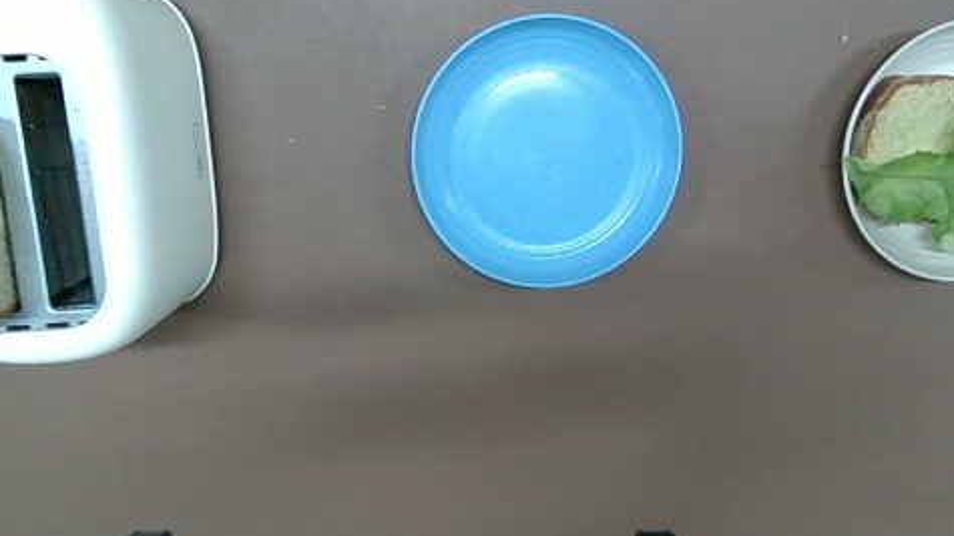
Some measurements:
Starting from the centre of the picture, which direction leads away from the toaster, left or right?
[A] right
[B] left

[A] right

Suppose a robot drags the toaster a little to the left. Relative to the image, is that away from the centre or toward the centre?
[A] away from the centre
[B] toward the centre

[A] away from the centre

